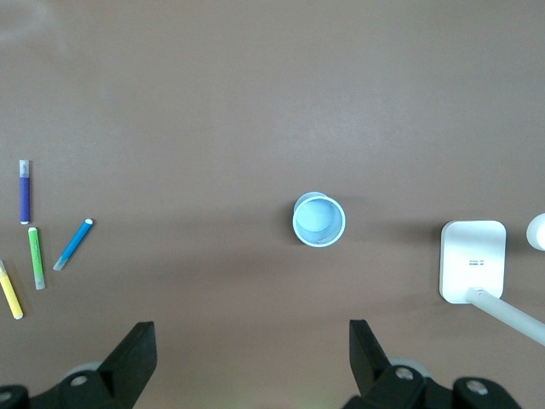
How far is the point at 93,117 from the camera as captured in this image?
659 millimetres

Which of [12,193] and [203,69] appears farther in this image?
[12,193]

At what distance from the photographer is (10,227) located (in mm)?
694

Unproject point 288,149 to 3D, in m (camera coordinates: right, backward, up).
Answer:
(0.027, -0.648, 0.110)

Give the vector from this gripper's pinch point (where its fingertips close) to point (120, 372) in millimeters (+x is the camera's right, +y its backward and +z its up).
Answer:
(-44, 48, 1)

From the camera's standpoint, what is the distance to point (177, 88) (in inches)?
25.36

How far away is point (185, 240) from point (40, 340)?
1.328 feet

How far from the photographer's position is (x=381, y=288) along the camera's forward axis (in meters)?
0.67

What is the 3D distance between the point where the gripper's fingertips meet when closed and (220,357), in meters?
0.61

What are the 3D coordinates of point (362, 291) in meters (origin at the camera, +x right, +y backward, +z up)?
(0.180, -0.674, -0.176)

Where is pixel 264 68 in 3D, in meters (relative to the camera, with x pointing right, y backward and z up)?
(-0.020, -0.632, 0.264)

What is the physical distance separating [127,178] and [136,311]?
0.28 meters

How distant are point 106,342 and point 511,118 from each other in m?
0.94

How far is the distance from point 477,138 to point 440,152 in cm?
7.3

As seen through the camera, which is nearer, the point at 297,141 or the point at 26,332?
the point at 297,141

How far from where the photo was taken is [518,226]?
0.64 m

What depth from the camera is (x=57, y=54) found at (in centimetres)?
64.8

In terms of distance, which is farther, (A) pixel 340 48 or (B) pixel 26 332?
(B) pixel 26 332

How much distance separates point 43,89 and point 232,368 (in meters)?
0.70

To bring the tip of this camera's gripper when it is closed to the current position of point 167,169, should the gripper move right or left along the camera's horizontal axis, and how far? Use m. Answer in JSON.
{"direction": "left", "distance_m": 0.205}

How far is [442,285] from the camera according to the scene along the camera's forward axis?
65.1 cm

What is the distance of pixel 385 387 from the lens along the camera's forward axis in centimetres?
9.8

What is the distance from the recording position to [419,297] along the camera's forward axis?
2.195 feet

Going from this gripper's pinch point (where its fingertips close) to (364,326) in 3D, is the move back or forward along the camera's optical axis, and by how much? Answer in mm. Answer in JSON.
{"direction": "back", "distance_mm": 26}

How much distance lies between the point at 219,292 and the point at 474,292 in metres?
0.50
